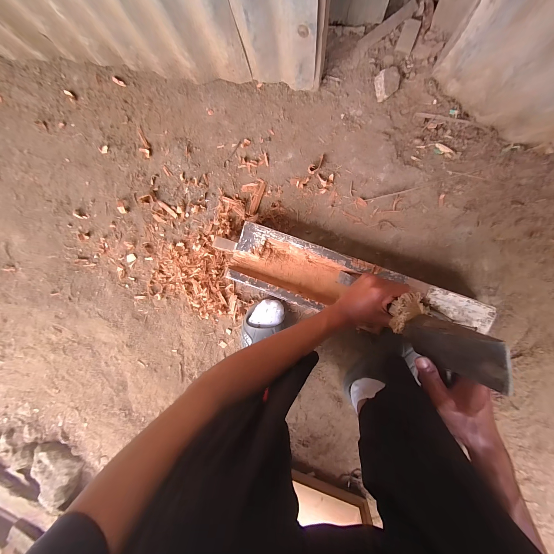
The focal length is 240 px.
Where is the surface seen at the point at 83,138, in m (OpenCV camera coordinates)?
(-0.466, -0.334, 0.576)

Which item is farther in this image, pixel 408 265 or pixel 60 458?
pixel 60 458

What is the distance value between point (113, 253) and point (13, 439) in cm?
63.7

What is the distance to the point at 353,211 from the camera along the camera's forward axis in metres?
0.53

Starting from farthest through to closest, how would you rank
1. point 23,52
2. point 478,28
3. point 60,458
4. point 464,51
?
1. point 60,458
2. point 23,52
3. point 464,51
4. point 478,28

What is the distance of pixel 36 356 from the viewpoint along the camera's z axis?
657 millimetres

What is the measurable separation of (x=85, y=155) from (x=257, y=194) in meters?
0.43

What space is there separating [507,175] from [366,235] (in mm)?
306

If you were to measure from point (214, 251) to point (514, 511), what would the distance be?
0.62 metres

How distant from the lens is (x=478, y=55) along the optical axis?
1.305ft

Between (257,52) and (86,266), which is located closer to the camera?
(257,52)

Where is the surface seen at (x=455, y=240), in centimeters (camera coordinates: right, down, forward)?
(38.2, -7.8, 51.2)

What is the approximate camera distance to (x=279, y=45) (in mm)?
416

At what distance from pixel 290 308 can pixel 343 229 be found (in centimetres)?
22.1

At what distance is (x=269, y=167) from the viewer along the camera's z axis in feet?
1.79

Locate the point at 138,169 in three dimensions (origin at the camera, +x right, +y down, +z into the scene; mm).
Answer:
(-336, -261, 582)

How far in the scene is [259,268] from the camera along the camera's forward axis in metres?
0.54

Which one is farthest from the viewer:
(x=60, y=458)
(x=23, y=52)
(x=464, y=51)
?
(x=60, y=458)

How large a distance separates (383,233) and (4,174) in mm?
946

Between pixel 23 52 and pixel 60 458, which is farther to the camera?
pixel 60 458

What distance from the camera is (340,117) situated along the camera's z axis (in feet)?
1.70

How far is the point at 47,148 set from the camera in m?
0.58

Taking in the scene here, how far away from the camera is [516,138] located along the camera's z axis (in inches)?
18.92
